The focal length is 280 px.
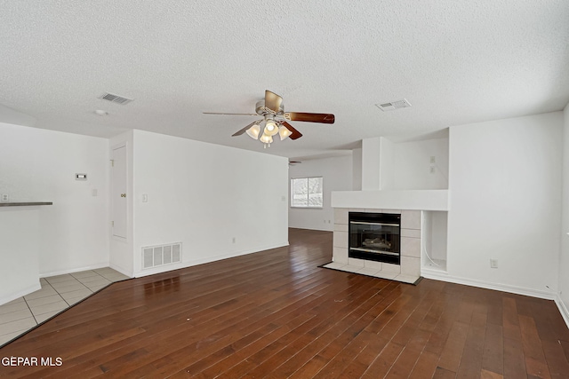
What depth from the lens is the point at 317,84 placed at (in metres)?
2.65

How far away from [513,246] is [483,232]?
366 mm

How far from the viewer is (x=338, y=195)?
5.32 m

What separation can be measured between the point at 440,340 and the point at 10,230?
4.89m

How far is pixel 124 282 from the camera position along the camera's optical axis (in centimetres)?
405

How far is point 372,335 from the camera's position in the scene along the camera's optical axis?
2.56 metres

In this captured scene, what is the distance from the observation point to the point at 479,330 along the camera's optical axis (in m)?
2.68

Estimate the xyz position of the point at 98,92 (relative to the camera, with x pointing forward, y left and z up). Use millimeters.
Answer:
(2840, 1900, 989)

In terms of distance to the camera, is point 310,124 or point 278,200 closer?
point 310,124

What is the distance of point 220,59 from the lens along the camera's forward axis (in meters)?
2.17

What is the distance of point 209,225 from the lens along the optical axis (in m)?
5.41

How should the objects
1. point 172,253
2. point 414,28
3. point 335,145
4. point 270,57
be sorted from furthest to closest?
point 335,145
point 172,253
point 270,57
point 414,28

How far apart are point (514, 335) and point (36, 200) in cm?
626

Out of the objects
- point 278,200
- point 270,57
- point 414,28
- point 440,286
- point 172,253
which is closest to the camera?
point 414,28

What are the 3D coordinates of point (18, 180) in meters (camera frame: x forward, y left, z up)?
(4.09, 3.91, 0.13)

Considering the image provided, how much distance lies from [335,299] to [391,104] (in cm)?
243

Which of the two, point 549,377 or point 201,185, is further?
point 201,185

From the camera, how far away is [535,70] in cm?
235

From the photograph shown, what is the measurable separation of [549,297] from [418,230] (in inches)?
66.0

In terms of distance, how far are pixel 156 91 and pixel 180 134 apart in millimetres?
1899

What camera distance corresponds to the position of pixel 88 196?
15.6 feet

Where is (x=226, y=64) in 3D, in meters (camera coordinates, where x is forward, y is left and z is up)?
(2.25, 0.47, 1.01)

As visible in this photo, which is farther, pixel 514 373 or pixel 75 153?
pixel 75 153
